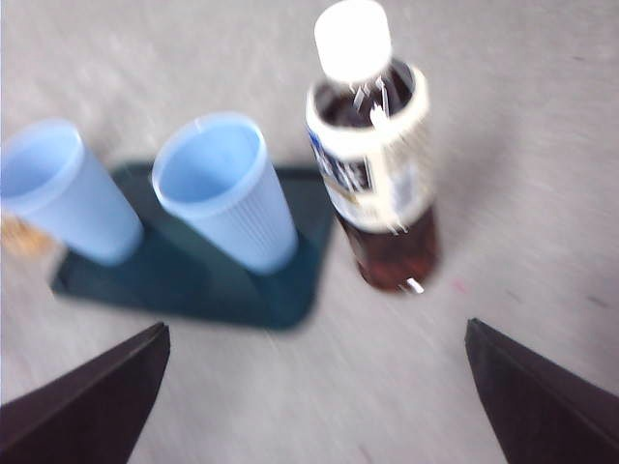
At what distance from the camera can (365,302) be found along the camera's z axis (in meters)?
0.335

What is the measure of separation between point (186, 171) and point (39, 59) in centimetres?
50.5

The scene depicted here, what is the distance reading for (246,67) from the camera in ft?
1.716

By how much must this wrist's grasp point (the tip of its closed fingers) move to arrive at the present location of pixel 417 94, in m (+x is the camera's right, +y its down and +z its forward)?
(0.046, -0.094, 0.082)

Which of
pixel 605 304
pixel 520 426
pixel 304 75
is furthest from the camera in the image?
pixel 304 75

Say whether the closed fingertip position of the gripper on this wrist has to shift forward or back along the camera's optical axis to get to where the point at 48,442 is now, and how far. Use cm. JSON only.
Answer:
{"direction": "back", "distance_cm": 4.8}

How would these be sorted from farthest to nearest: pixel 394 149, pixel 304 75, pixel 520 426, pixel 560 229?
1. pixel 304 75
2. pixel 560 229
3. pixel 394 149
4. pixel 520 426

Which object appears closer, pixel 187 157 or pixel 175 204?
pixel 175 204

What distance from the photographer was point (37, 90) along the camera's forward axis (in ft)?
2.011

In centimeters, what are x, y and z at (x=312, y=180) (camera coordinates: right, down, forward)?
(-0.4, -4.7, 40.6)

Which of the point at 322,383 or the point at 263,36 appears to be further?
the point at 263,36

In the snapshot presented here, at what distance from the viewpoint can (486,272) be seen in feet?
1.063

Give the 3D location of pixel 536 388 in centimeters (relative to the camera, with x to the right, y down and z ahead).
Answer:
(4.4, 3.2, 8.8)

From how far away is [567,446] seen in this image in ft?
0.262

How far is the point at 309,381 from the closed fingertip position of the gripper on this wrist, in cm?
20.7

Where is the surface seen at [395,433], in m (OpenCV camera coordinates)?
(0.050, 0.131, 0.283)

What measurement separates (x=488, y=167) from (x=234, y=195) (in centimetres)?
22.1

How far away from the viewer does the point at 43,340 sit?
0.390 meters

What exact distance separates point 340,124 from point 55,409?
0.163 m

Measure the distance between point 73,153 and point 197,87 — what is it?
0.645ft

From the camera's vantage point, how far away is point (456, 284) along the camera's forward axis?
1.066 feet

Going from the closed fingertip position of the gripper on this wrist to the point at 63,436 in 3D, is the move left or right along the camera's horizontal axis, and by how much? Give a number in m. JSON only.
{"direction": "left", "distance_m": 0.047}

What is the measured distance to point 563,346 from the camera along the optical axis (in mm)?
285

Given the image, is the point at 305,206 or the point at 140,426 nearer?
the point at 140,426

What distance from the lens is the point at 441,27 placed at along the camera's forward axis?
1.557ft

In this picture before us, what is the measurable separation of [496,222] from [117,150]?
1.353ft

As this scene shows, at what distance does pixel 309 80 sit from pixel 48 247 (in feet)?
1.066
